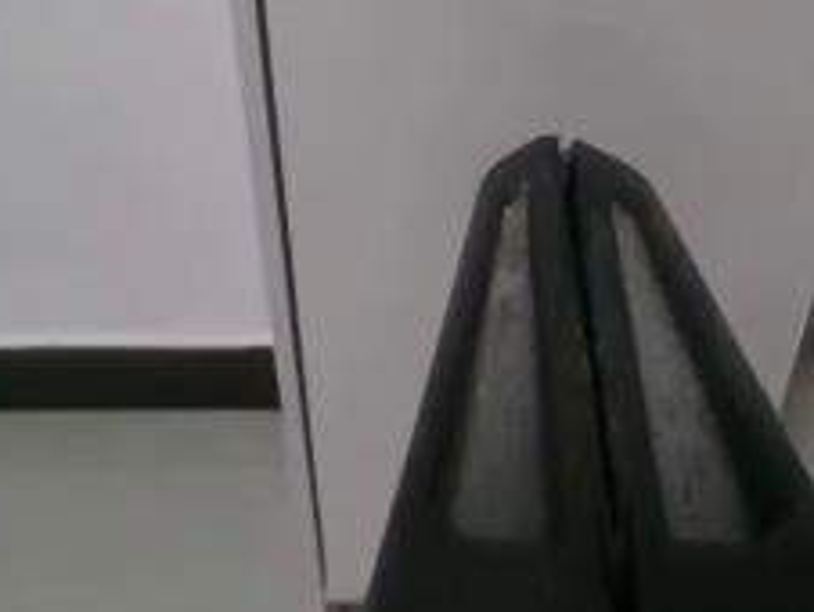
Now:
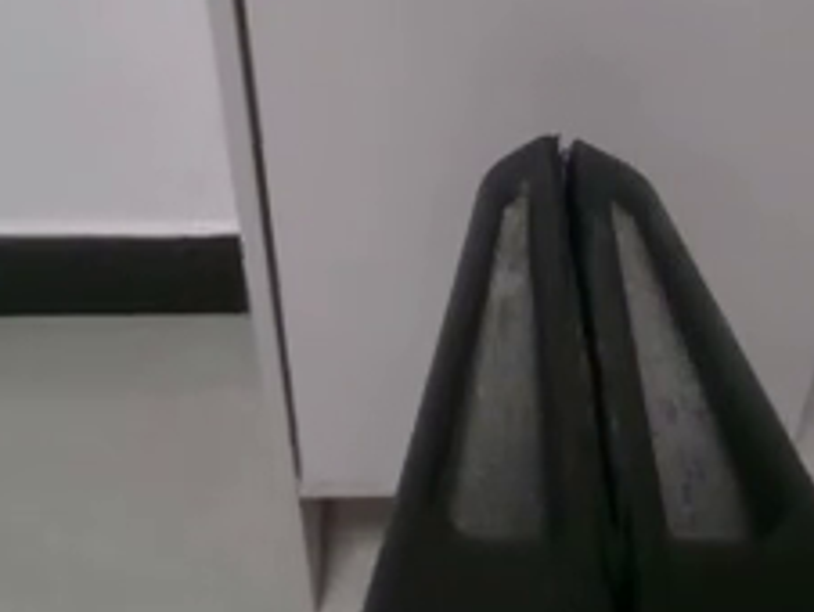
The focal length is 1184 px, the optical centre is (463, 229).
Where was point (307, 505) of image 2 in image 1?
[330, 605]
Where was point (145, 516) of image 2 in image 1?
[189, 599]
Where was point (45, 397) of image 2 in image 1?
[99, 489]
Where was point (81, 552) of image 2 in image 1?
out of view
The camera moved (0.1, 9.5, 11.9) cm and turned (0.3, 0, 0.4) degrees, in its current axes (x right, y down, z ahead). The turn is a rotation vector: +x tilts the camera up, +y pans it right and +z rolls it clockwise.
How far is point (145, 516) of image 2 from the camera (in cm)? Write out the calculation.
Same point in image 1: (189, 599)
Lens distortion: small
Corrected for the turn = (189, 599) rotated by (-0.3, 0, -0.4) degrees = (191, 608)
Disparity in y = 608 − 516 = 92 px
Pixels from centre = 608 − 229 = 379 px
Depth = (focal length × move down − pixels from centre × move ahead) ÷ disparity = (1184 × 9.5 − 379 × 11.9) ÷ 92 = (11248 − 4510.1) ÷ 92 = 6737.9 ÷ 92 = 73.2 cm
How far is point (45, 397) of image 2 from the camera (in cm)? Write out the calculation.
Same point in image 1: (99, 489)
Lens distortion: small
Corrected for the turn = (99, 489) rotated by (-0.3, 0, -0.4) degrees = (100, 498)
Disparity in y = 498 − 397 = 101 px
Pixels from centre = 498 − 229 = 269 px
Depth = (focal length × move down − pixels from centre × move ahead) ÷ disparity = (1184 × 9.5 − 269 × 11.9) ÷ 101 = (11248 − 3201.1) ÷ 101 = 8046.9 ÷ 101 = 79.7 cm
